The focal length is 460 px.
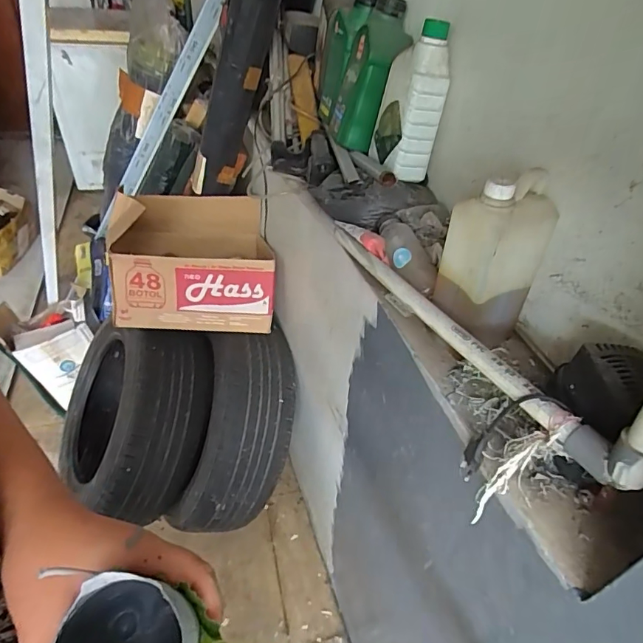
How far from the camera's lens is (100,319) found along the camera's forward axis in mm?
1451

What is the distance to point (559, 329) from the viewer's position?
1.710 ft

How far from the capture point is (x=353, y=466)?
2.905ft

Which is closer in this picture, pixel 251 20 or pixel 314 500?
pixel 251 20

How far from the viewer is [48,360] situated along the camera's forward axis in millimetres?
1348

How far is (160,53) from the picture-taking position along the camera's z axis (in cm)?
126.2

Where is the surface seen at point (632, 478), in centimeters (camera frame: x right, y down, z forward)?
(22.5, 11.3, 32.9)

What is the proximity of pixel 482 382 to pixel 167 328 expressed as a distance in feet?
2.585

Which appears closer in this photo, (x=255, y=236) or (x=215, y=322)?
(x=215, y=322)

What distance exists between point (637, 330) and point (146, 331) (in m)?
0.963

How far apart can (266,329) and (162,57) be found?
31.81 inches

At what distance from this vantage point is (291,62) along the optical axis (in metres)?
0.953

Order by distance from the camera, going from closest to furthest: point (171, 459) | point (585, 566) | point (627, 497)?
point (585, 566)
point (627, 497)
point (171, 459)

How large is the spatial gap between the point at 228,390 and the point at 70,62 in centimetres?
189.8

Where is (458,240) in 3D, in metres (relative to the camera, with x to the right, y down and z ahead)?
(0.141, -0.084, 0.473)

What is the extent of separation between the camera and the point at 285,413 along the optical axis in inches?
42.61

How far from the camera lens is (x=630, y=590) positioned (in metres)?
0.306

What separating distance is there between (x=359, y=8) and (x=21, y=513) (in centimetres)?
81.0

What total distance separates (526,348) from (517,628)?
11.68 inches

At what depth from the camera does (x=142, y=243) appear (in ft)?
4.014

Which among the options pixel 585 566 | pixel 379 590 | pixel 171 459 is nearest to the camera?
pixel 585 566

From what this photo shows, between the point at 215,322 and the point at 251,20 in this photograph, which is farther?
the point at 215,322

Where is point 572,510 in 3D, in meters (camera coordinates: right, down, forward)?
(0.226, 0.170, 0.411)
